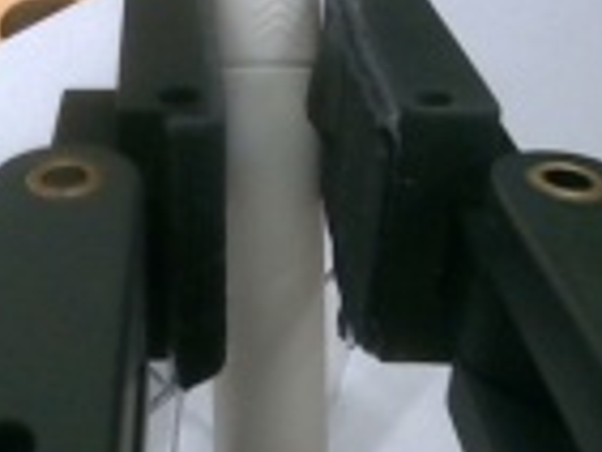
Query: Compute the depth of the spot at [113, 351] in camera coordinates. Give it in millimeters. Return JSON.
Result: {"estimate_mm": 62}
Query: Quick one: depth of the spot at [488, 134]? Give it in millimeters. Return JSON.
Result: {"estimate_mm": 86}
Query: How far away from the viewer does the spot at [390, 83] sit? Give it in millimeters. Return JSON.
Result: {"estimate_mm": 88}
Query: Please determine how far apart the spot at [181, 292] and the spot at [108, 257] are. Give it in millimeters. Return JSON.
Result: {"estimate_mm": 18}
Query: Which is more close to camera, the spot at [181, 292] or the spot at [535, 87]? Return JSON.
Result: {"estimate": "spot at [181, 292]"}
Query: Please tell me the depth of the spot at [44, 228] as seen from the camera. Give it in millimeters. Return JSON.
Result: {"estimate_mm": 72}
